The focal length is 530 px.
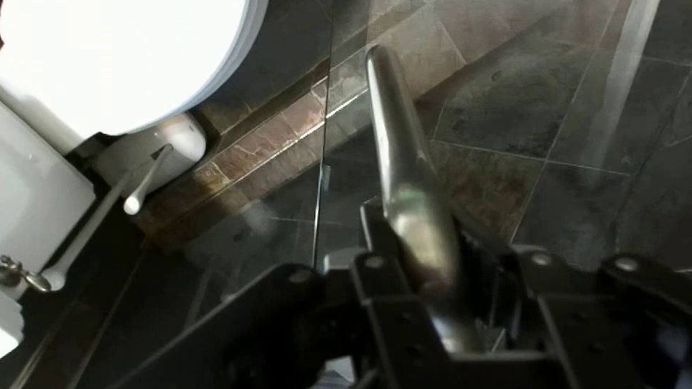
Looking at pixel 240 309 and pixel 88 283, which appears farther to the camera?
pixel 88 283

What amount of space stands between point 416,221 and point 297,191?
1.135 meters

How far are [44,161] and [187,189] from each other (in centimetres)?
36.4

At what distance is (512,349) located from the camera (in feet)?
0.375

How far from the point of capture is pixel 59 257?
0.973 meters

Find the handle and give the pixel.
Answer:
[395, 133]

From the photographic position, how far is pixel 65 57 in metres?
0.890

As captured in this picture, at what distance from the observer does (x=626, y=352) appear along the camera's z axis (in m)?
0.090

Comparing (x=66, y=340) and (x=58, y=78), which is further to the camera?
(x=66, y=340)

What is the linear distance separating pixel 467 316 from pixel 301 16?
47.39 inches

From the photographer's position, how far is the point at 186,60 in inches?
35.21

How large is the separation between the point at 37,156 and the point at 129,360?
0.445 m

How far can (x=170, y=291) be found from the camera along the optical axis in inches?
49.38

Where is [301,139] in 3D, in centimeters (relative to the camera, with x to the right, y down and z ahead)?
(-10.4, -12.8, 120.6)

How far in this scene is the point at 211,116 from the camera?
1368mm

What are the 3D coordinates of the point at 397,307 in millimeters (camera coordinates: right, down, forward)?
(10, 22, 102)

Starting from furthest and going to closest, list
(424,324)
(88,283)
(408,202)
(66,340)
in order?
(88,283) → (66,340) → (408,202) → (424,324)

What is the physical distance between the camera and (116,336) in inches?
42.56
